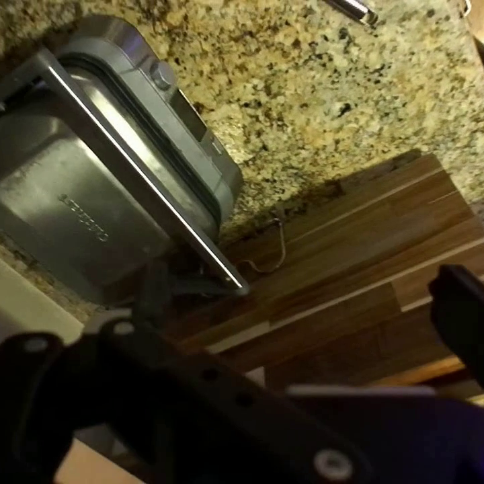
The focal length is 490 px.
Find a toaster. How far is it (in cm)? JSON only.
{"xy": [85, 156], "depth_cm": 53.2}
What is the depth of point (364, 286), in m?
0.56
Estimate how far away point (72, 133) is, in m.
0.52
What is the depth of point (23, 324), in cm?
68.5
